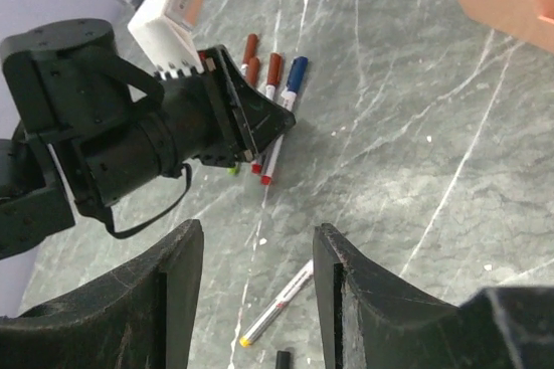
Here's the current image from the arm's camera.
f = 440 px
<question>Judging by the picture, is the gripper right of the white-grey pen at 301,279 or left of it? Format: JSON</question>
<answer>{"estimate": "left"}</answer>
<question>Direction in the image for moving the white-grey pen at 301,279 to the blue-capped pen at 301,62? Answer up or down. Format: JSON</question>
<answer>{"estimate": "up"}</answer>
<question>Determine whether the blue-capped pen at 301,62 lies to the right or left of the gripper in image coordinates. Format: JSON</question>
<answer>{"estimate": "right"}</answer>
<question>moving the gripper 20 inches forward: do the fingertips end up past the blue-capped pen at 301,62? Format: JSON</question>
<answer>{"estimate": true}</answer>
